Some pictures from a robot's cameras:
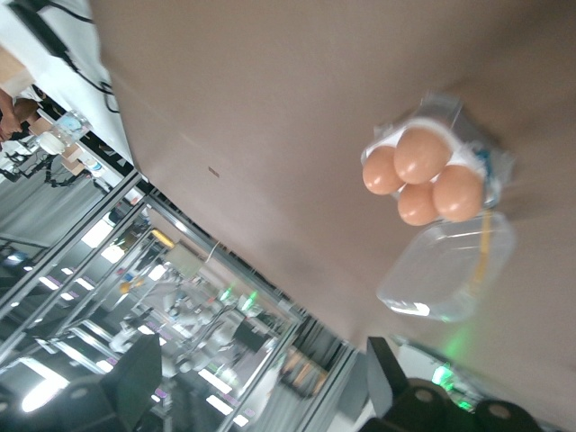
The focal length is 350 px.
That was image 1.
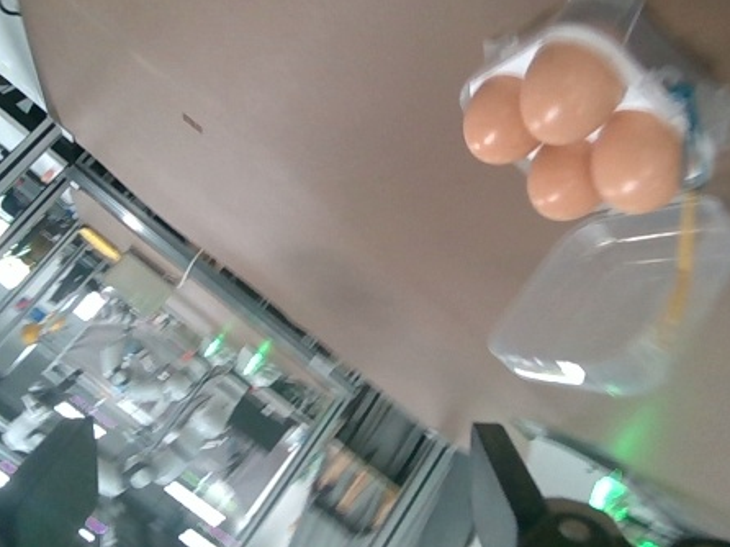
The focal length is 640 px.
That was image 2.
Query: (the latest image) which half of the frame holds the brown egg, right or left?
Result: right
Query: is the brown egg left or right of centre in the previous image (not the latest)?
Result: right
